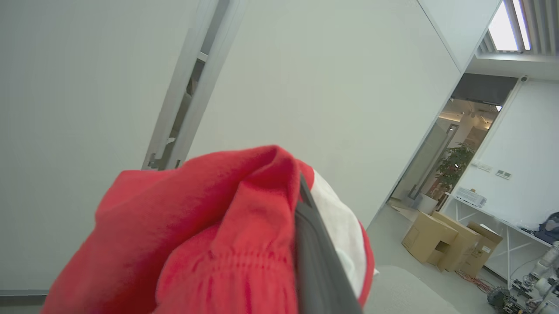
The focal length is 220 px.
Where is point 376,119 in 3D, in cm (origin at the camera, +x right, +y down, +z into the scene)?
(36.7, -14.0, 80.5)

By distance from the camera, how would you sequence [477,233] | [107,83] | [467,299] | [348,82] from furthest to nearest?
[477,233], [467,299], [348,82], [107,83]

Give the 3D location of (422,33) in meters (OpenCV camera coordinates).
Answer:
(0.487, -0.421, 0.713)

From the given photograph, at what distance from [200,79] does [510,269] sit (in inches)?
147.13

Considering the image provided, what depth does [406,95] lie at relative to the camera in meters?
0.830

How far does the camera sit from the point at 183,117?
20.36 inches

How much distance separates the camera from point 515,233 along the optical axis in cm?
237.9

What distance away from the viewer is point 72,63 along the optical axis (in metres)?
0.380

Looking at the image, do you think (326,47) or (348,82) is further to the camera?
(348,82)

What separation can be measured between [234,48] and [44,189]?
1.692 feet

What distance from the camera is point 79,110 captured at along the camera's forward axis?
413 millimetres

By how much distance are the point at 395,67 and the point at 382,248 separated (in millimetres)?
1846

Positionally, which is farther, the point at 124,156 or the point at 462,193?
the point at 462,193

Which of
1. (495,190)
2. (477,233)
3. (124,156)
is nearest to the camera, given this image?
(124,156)

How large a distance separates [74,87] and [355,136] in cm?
78.5

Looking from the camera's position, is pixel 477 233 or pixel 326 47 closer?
pixel 326 47

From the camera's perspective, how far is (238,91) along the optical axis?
1.782ft

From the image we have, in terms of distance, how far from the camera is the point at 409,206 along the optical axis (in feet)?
13.565

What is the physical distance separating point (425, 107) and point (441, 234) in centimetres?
167.9

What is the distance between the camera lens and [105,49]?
394 millimetres

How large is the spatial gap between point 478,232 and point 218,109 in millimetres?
2911

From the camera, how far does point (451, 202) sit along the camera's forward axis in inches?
114.57

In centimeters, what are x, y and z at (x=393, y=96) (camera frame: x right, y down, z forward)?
(42.6, -22.4, 79.5)
